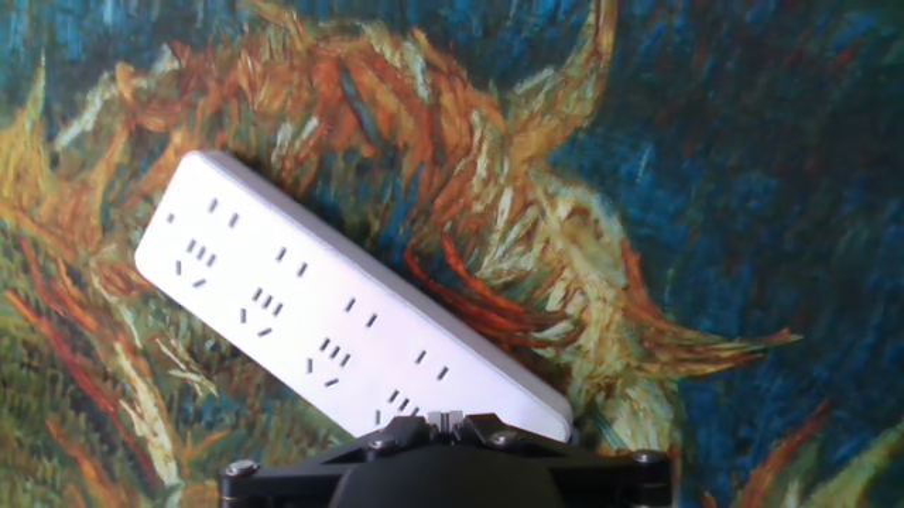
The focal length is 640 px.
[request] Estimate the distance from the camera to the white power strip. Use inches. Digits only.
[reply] 12
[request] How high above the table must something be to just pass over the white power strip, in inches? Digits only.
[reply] 1
